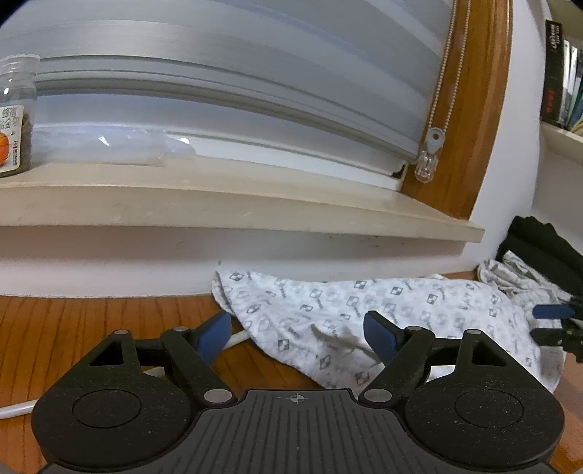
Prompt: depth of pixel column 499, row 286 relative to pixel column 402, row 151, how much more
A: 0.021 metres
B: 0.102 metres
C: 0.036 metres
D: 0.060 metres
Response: B

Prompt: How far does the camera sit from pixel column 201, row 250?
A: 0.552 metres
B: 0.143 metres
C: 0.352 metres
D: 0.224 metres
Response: D

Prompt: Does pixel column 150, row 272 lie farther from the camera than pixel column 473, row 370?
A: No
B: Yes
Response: B

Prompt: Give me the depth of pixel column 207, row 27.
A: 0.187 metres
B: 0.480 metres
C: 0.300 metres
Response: A

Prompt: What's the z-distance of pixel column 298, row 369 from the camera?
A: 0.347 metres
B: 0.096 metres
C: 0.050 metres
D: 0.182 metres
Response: D

